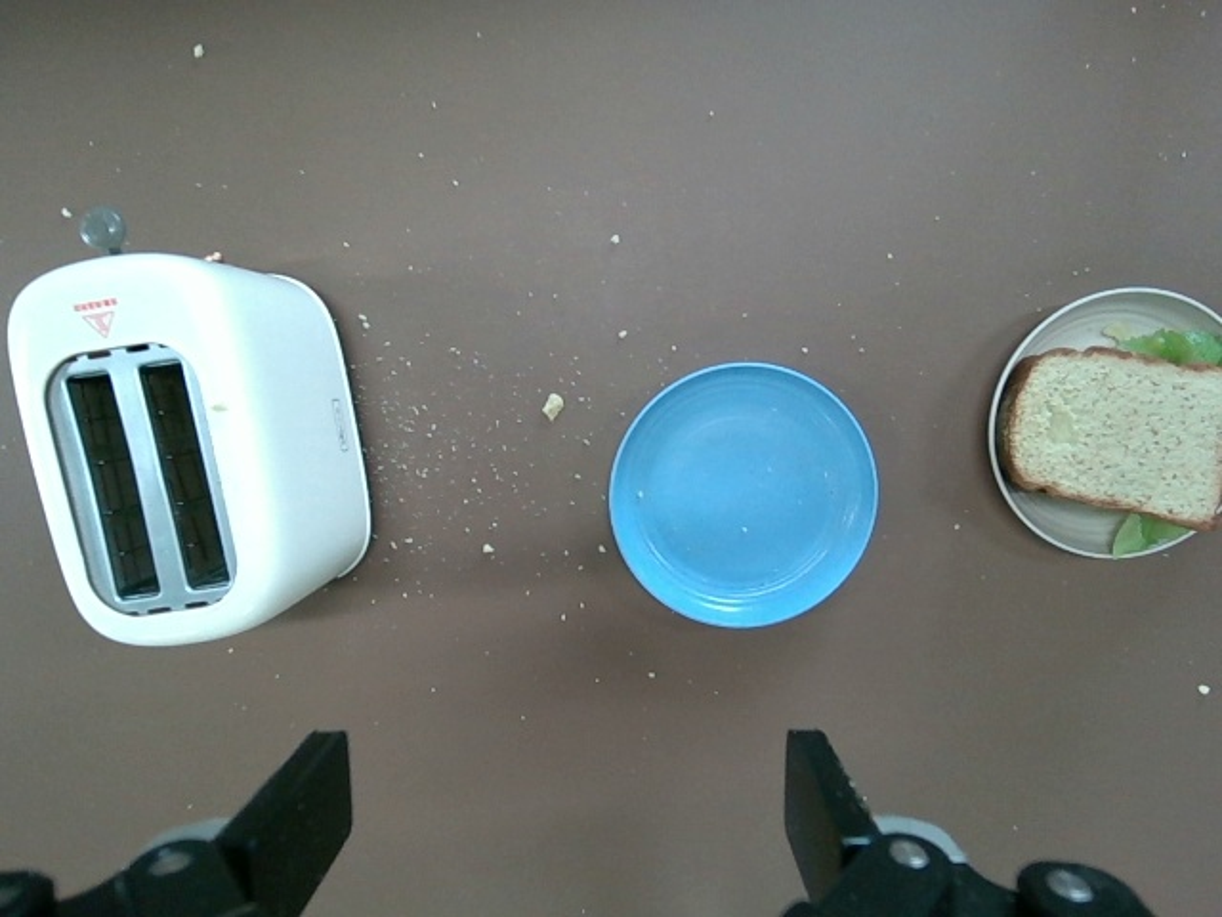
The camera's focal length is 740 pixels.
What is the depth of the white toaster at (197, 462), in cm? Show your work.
Real size ≈ 21.3 cm
Edges: (153, 254), (234, 631)
Size in pixels = √((234 - 153)² + (631 - 254)²) = 386 px
Depth = focal length · real size / size in pixels = 740 · 21.3 / 386 = 40.8 cm
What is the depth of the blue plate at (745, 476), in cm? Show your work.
Real size ≈ 19.9 cm
Edges: (610, 494), (877, 494)
Size in pixels = 877 - 610 = 267 px
Depth = focal length · real size / size in pixels = 740 · 19.9 / 267 = 55.2 cm
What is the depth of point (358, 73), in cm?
53.3
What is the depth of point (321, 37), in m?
0.53
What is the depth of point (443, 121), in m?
0.54
